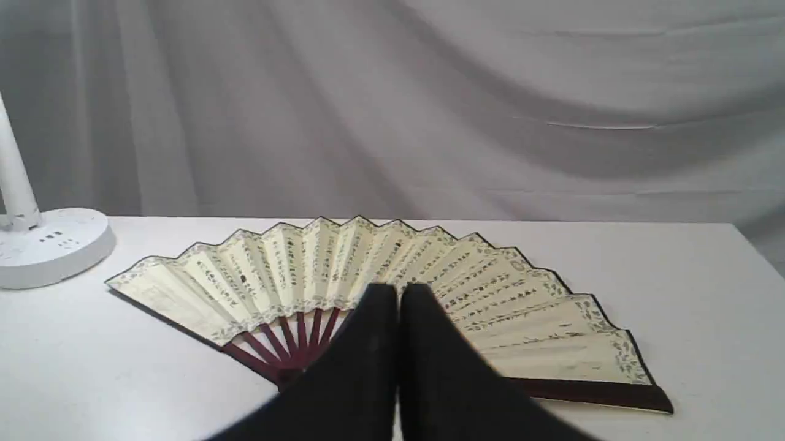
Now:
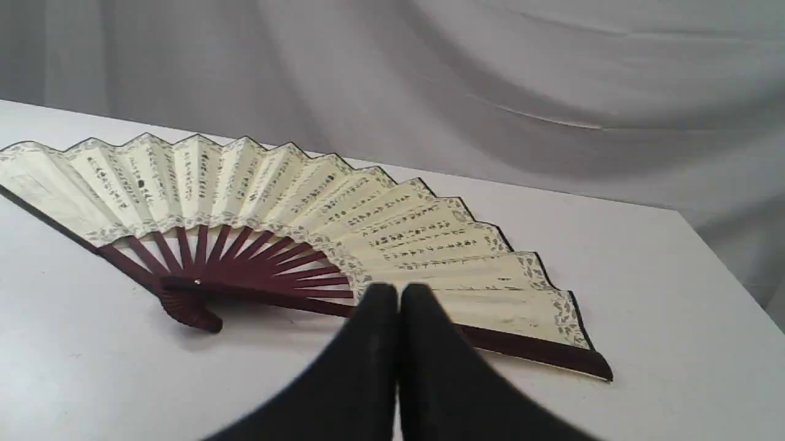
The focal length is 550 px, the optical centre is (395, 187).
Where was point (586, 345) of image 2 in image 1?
[647, 381]
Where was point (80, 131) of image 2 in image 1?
[185, 236]
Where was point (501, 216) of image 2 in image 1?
[558, 260]
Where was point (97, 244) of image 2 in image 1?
[220, 343]
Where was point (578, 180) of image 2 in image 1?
[640, 180]
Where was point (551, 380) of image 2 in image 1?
[616, 420]
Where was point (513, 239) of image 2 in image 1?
[570, 281]
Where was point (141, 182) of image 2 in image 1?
[243, 277]
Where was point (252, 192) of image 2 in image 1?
[334, 272]
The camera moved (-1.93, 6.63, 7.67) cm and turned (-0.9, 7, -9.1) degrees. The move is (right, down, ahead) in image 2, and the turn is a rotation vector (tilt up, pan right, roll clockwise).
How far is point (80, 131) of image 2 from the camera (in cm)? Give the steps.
In image 1: (185, 236)
Lens distortion: small
Corrected for the turn = (185, 236) rotated by (0.9, -7, 9.1) degrees = (99, 189)
Parallax in y = 189 - 131 = 58 px
Pixels from centre = 189 - 187 = 2 px
Depth = (focal length × move down - pixels from centre × move ahead) / parallax = (550 × 6.63 - 2 × 7.67) / 58 = (3646.5 - 15.34) / 58 = 3631.16 / 58 = 62.6 cm
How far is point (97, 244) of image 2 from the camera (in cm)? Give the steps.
In image 1: (220, 343)
Lens distortion: small
Corrected for the turn = (220, 343) rotated by (0.9, -7, 9.1) degrees = (120, 305)
Parallax in y = 305 - 244 = 61 px
Pixels from centre = 305 - 187 = 118 px
Depth = (focal length × move down - pixels from centre × move ahead) / parallax = (550 × 6.63 - 118 × 7.67) / 61 = (3646.5 - 905.06) / 61 = 2741.44 / 61 = 44.9 cm
